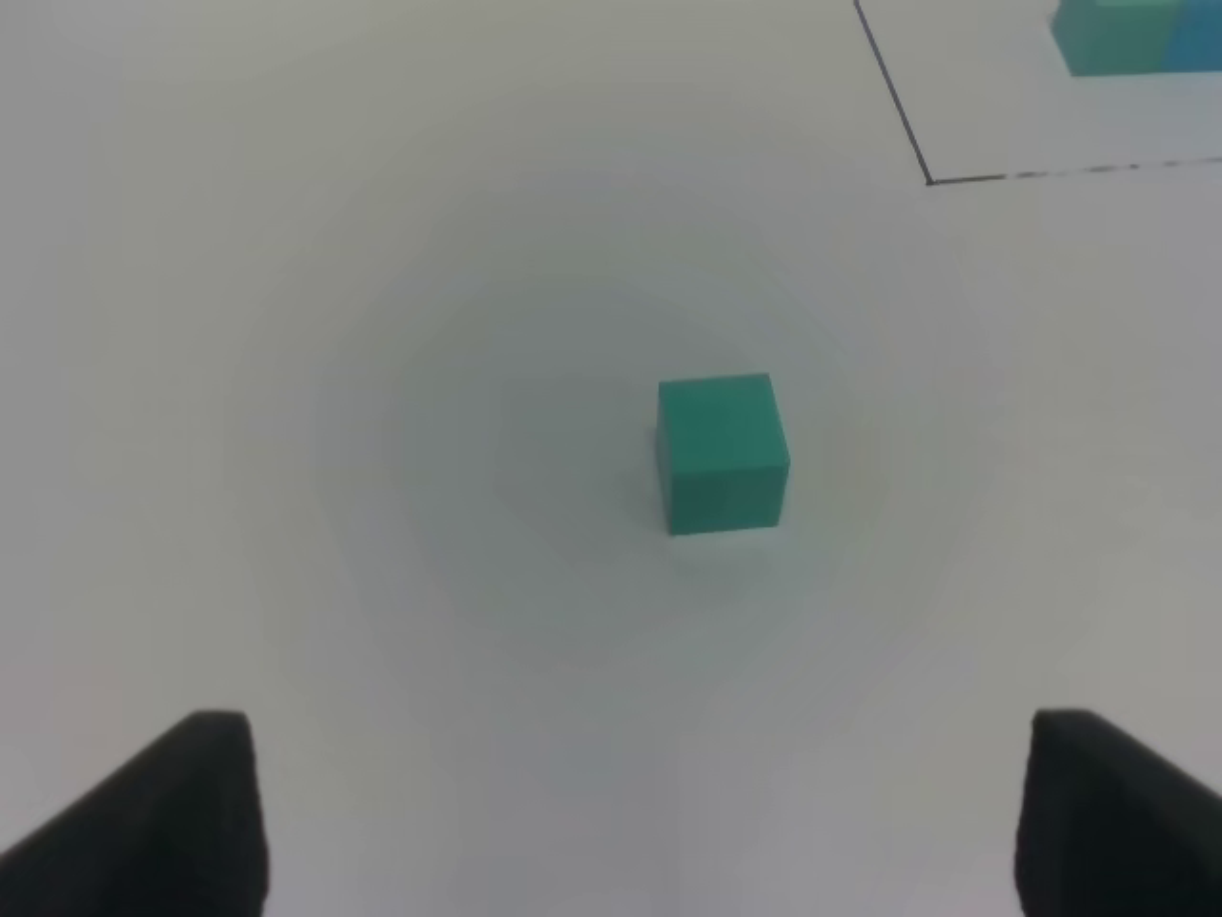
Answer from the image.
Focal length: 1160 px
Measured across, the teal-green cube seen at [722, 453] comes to 4.3 centimeters.
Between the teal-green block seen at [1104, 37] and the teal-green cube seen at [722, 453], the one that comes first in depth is the teal-green cube.
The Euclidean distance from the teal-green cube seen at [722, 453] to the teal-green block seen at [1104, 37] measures 33.5 centimeters.
